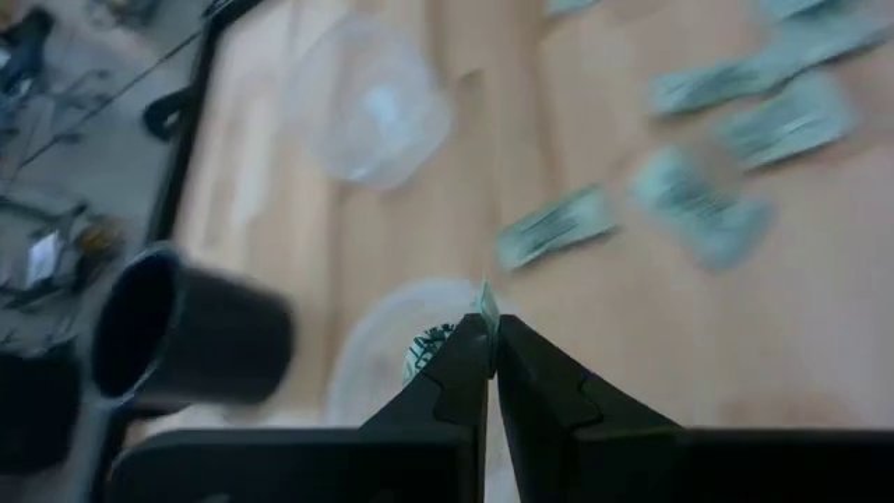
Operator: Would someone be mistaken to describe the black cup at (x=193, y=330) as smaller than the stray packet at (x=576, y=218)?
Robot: Yes
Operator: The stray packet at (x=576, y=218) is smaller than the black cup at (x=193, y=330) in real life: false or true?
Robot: True
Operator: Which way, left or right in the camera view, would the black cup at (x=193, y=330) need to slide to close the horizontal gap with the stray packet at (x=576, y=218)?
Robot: Right
